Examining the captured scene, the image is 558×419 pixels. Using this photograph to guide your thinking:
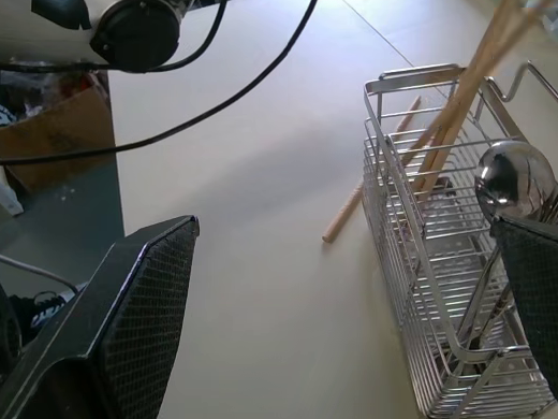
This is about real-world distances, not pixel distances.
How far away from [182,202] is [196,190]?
0.020 meters

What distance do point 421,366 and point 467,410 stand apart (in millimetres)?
41

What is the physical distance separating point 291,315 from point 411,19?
0.504 m

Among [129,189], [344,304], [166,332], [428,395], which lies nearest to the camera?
[166,332]

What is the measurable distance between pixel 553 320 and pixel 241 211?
1.167ft

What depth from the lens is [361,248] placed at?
0.380 metres

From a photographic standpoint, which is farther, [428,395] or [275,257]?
[275,257]

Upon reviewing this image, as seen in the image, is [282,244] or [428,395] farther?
[282,244]

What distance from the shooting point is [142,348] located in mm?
69

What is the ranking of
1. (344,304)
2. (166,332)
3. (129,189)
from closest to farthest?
1. (166,332)
2. (344,304)
3. (129,189)

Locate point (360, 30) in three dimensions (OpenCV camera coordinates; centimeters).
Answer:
(12.2, -27.0, 63.1)

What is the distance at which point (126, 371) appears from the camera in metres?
0.064

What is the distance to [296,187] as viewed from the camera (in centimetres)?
43.6

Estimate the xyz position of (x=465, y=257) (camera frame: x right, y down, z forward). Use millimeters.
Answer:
(154, 40, 351)

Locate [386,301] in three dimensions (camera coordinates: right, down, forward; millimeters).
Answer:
(87, 74, 344)

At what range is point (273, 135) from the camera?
19.35 inches

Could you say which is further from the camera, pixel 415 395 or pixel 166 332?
pixel 415 395

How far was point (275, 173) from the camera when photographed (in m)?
0.453

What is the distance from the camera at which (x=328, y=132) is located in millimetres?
484

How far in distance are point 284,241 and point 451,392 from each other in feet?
0.675

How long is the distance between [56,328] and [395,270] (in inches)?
11.20

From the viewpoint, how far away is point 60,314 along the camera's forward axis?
6.4 cm

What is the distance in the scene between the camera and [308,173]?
447 millimetres
